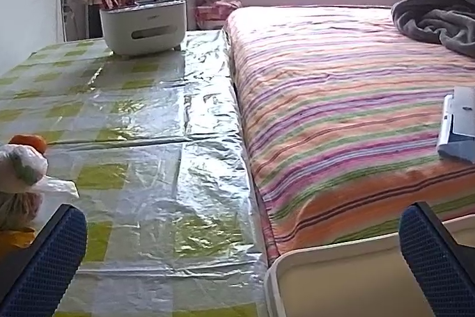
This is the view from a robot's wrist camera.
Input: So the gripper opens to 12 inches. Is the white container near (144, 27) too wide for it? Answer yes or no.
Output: No
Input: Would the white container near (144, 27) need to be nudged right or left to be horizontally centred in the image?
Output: right
